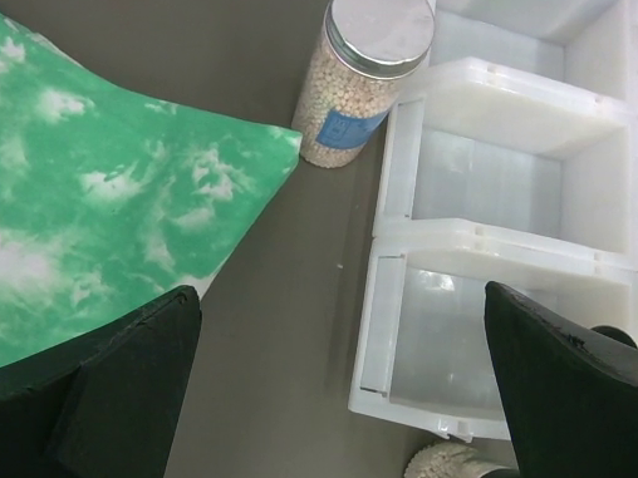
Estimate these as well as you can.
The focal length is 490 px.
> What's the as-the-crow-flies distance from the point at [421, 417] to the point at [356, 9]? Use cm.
23.0 centimeters.
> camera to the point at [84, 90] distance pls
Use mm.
329 millimeters.
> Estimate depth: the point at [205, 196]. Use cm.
31.8 centimeters.
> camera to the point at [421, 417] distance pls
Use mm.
287 millimeters.
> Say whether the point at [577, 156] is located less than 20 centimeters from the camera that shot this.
No.
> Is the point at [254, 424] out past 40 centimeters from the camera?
No.
